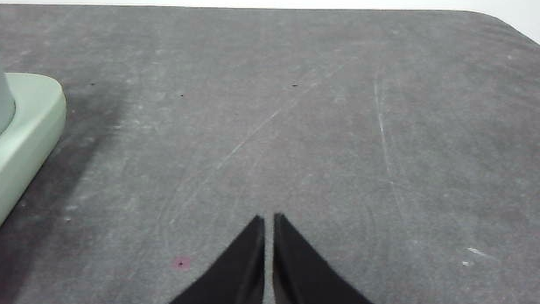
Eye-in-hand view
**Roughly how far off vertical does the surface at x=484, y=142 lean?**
90 deg

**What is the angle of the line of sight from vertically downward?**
53 deg

